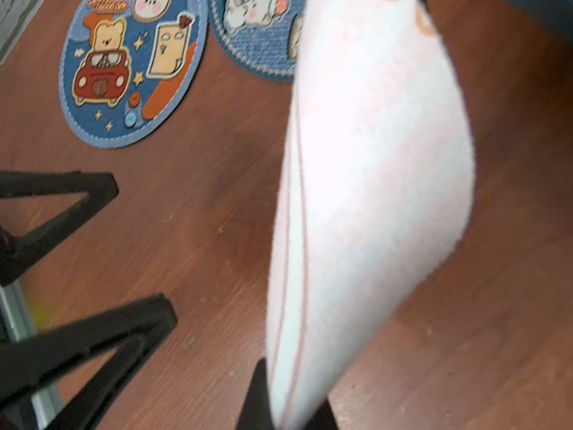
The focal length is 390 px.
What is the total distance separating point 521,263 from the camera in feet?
0.634

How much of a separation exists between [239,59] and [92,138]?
15.8 centimetres

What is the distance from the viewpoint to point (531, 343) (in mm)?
191

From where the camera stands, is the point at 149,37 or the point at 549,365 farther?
the point at 149,37

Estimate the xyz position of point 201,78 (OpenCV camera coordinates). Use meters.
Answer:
(-0.065, -0.099, 0.290)

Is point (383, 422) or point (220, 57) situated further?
point (220, 57)

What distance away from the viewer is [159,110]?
0.305m

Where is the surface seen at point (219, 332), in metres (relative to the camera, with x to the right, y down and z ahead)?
(-0.045, 0.071, 0.271)

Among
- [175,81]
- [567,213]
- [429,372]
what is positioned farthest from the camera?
[175,81]

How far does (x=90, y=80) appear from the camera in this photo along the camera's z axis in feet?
1.139

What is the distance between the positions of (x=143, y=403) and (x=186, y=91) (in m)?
0.215

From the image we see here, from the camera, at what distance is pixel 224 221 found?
27.4 cm

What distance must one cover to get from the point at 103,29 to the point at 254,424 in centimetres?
36.9

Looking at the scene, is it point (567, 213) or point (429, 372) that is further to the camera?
point (429, 372)

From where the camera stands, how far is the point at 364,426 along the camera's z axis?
8.90 inches

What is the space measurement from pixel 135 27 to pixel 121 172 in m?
0.119

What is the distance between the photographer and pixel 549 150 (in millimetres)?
188

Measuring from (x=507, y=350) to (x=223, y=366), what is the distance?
16.7cm

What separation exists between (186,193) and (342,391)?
0.162 metres

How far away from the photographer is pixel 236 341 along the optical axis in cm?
26.4

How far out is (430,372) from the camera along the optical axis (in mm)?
212

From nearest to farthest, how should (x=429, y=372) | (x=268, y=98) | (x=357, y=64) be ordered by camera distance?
(x=357, y=64) → (x=429, y=372) → (x=268, y=98)

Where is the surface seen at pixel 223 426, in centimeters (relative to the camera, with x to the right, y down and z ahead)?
(-4.0, 12.3, 26.7)
